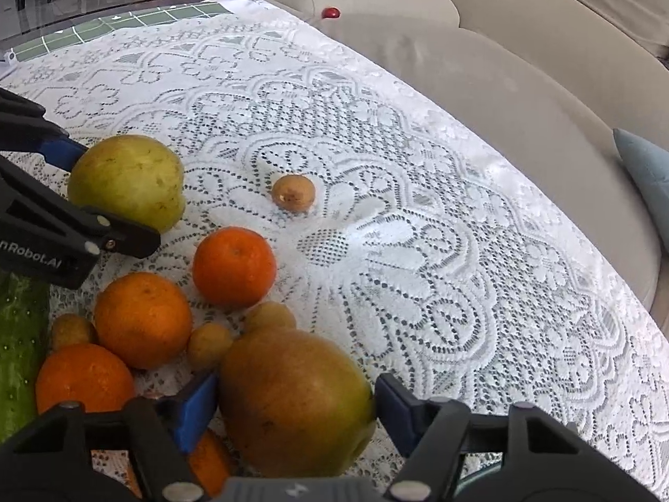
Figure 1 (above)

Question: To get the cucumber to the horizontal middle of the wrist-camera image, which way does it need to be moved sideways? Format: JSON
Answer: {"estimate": "right"}

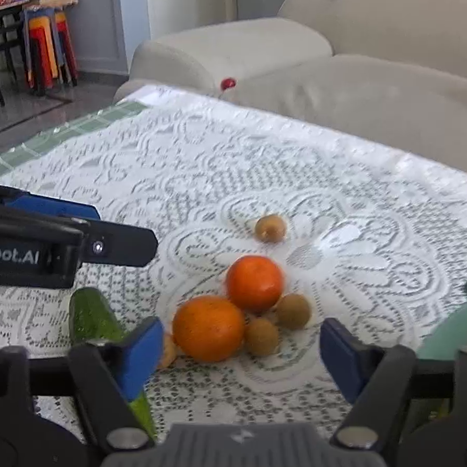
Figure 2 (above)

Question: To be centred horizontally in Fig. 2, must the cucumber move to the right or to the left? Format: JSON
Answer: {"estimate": "right"}

